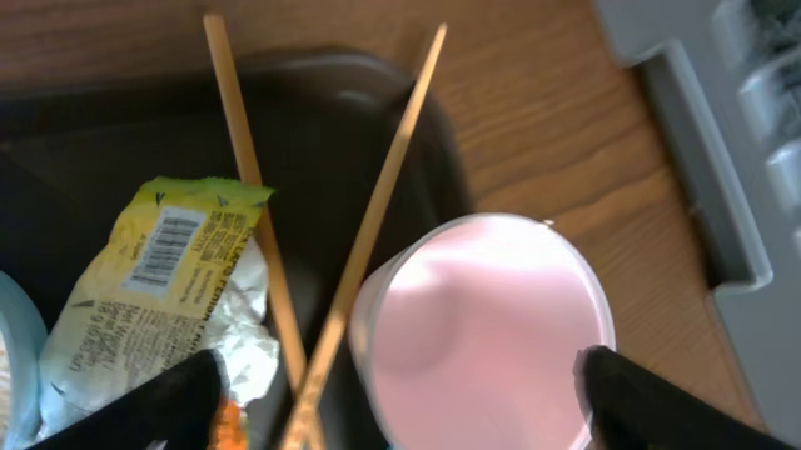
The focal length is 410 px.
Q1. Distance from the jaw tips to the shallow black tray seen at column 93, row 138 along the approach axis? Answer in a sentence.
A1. The shallow black tray seen at column 93, row 138 lies ahead of the gripper tips, along the gripper axis, by 9.1 centimeters.

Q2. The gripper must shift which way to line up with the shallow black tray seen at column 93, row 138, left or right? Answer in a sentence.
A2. To bring the tool in line with the shallow black tray seen at column 93, row 138, nudge it left.

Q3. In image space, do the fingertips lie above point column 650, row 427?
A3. Yes.

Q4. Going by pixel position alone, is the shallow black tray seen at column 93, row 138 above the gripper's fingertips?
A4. Yes.

